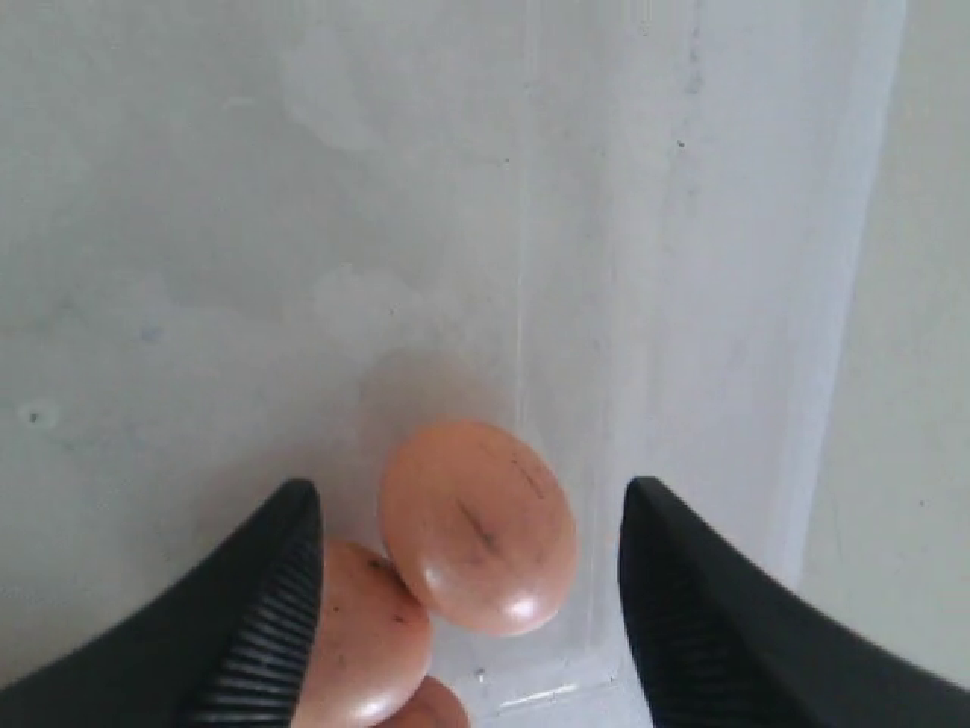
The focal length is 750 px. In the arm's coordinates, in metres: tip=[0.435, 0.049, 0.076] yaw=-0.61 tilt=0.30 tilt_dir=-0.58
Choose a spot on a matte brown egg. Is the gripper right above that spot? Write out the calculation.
Matte brown egg: pixel (478, 527)
Where the gripper would land: (385, 354)
Gap right in the picture ≈ 0.013 m
Gap up in the picture ≈ -0.025 m
Picture right, in the arm's axes = (cos(yaw), sin(yaw)) = (cos(-0.61), sin(-0.61)) = (0.820, -0.573)
Picture up, in the arm's axes = (-sin(yaw), cos(yaw)) = (0.573, 0.820)
Move = gap right × picture right + gap up × picture up = 0.013 × (0.820, -0.573) + (-0.025) × (0.573, 0.820) = (-0.004, -0.028) m
New position = tip + move = (0.435, 0.049) + (-0.004, -0.028) = (0.431, 0.021) m
Distance to move = √((-0.004)² + (-0.028)²) = 0.028 m
Lined up (within 0.02 m)? 0.028 ≥ 0.02, so no
